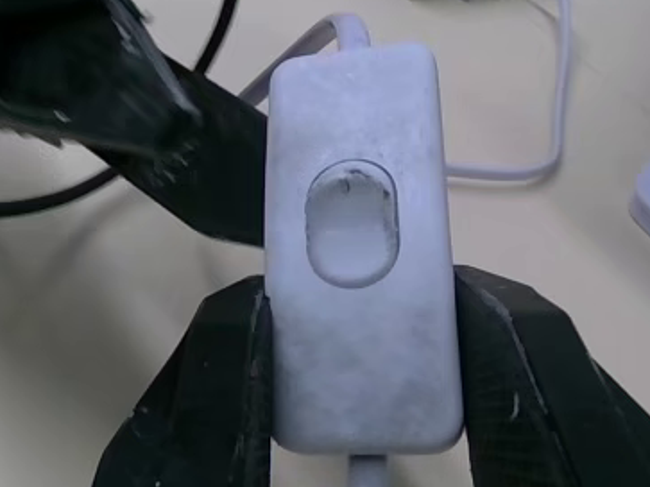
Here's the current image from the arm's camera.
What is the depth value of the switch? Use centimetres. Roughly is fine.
approximately 9 centimetres
